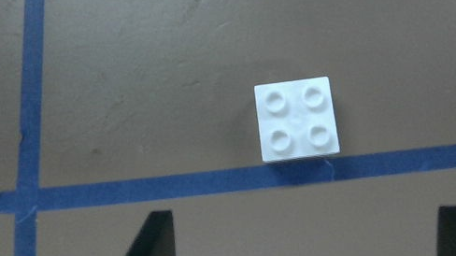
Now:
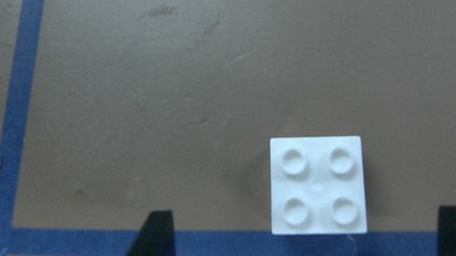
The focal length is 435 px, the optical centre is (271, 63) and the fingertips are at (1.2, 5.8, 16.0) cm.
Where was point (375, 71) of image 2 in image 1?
[337, 25]
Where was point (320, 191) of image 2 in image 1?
[299, 122]
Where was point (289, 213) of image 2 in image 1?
[275, 143]
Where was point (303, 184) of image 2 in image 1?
[284, 119]
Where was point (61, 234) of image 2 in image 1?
[83, 188]
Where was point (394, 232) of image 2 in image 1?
[364, 154]
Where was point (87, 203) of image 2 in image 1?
[103, 160]
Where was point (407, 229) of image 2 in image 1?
[374, 151]
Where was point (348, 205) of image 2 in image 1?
[322, 131]
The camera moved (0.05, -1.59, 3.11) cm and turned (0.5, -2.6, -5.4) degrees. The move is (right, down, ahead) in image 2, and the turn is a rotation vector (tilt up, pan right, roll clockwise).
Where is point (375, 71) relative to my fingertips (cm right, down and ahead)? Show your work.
Match in image 1: (337, 25)
Lens distortion: small
Without the rotation = (337, 25) rotated by (-0.5, 2.6, 5.4) degrees = (360, 36)
Parallax in y = 36 - 71 = -35 px
Pixels from centre = 36 - 63 = -27 px
Depth = (focal length · move down - pixels from centre · move ahead) / parallax = (435 · (-1.59) - (-27) · 3.11) / (-35) = (-691.65 - (-83.97)) / (-35) = -607.68 / (-35) = 17.4 cm
Right of the camera = (x - centre x) · depth / focal length = (375 - 271) · 17.4 / 435 = 4.2 cm
Down from the camera = (y - centre y) · depth / focal length = (71 - 63) · 17.4 / 435 = 0.3 cm
From the fingertips = (right, down, depth) - fingertips = (4.2, 0.3, 17.4) - (1.2, 5.8, 16.0) = (3.0, -5.5, 1.4) cm
Is that point where the fingertips would close? no
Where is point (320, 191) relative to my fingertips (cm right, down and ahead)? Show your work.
Match in image 1: (299, 122)
Lens distortion: small
Without the rotation = (299, 122) rotated by (-0.5, 2.6, 5.4) degrees = (313, 129)
Parallax in y = 129 - 191 = -62 px
Pixels from centre = 129 - 63 = 66 px
Depth = (focal length · move down - pixels from centre · move ahead) / parallax = (435 · (-1.59) - 66 · 3.11) / (-62) = (-691.65 - 205.26) / (-62) = -896.91 / (-62) = 14.5 cm
Right of the camera = (x - centre x) · depth / focal length = (320 - 271) · 14.5 / 435 = 1.6 cm
Down from the camera = (y - centre y) · depth / focal length = (191 - 63) · 14.5 / 435 = 4.3 cm
From the fingertips = (right, down, depth) - fingertips = (1.6, 4.3, 14.5) - (1.2, 5.8, 16.0) = (0.4, -1.5, -1.5) cm
Is that point where the fingertips would close? maybe
